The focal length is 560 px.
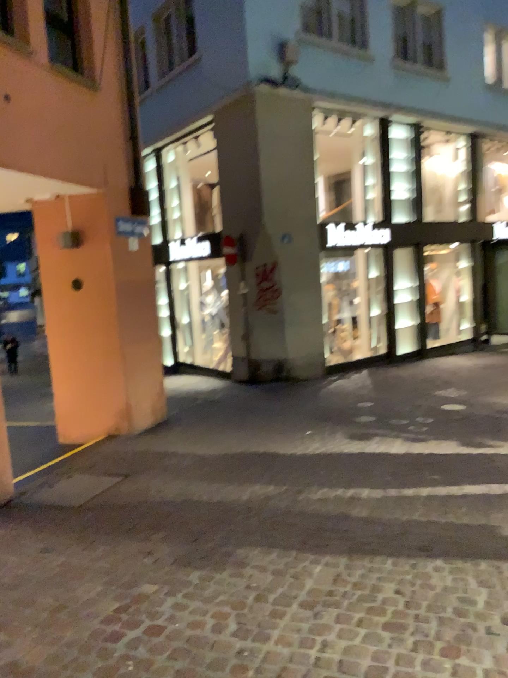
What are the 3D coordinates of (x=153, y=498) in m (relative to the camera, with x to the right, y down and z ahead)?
(-0.76, 1.26, 4.29)

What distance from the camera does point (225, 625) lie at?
8.38 feet

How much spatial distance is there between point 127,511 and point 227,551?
1.02m

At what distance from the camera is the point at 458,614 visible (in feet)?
8.42

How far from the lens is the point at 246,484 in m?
4.54

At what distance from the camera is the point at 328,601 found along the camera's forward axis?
2.74 metres

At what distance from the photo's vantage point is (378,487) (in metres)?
4.35

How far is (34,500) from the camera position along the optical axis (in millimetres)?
4285

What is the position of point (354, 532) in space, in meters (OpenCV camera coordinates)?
(0.64, 1.26, 3.54)

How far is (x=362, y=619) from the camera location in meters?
2.56

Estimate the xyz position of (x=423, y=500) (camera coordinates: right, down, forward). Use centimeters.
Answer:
(122, 121, 403)

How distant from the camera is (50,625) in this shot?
2.59 metres

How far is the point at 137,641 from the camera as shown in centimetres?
244

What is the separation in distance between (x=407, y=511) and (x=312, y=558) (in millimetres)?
969
